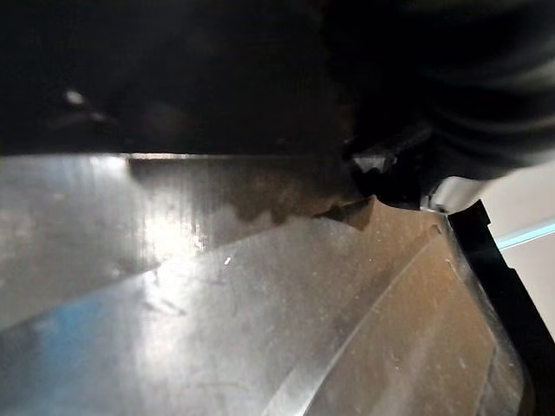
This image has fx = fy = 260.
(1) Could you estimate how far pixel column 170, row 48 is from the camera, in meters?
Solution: approx. 0.052 m
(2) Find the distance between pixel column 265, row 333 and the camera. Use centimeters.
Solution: approx. 8.7 cm
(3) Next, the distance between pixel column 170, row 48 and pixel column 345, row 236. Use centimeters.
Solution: approx. 9.2 cm
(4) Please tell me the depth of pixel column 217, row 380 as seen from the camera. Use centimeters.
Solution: approx. 7.1 cm
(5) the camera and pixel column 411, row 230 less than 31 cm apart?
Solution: yes
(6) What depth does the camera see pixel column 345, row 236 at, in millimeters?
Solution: approx. 117 mm
